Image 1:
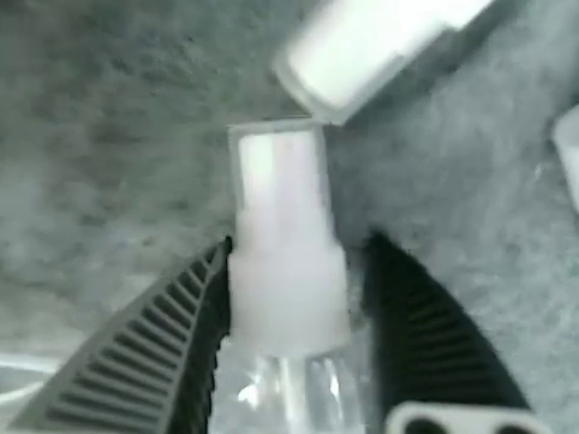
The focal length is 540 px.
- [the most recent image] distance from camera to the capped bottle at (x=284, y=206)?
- 10.6 centimeters.
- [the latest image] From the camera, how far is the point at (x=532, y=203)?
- 11.6 centimeters.
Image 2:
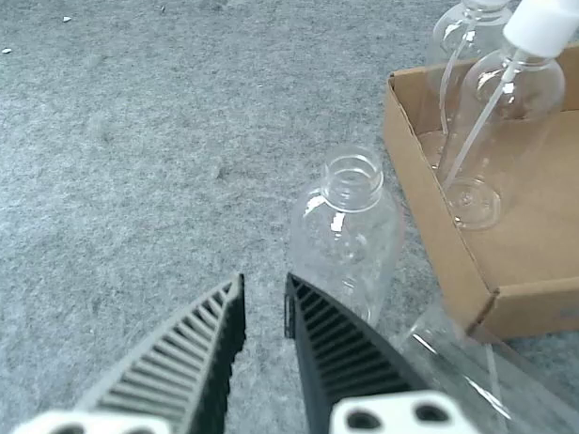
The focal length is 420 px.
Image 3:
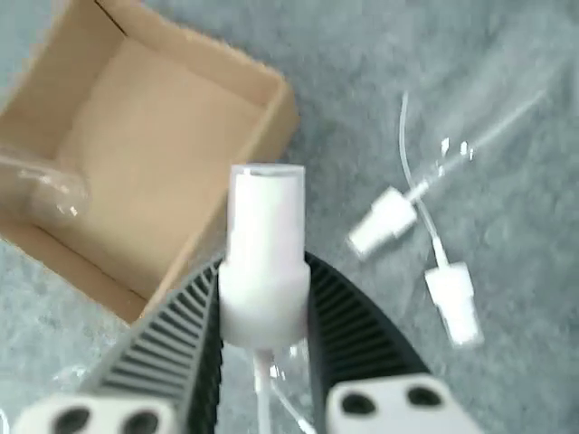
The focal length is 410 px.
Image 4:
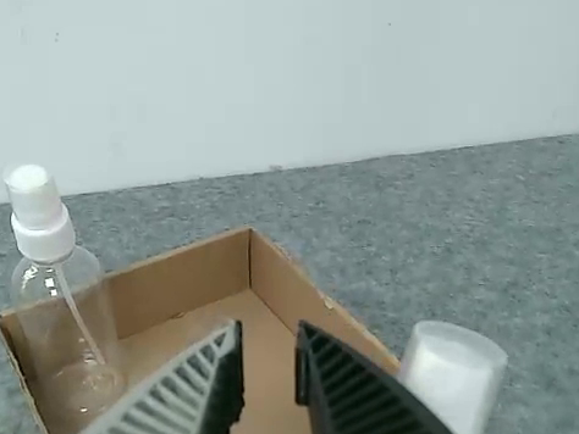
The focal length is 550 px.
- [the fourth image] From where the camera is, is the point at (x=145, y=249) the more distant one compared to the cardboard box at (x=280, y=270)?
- Yes.
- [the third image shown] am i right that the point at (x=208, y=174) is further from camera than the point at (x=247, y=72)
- Yes.
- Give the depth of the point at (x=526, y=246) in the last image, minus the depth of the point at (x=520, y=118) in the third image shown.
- 24.4 centimeters.
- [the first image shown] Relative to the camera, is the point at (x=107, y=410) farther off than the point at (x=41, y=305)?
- No.
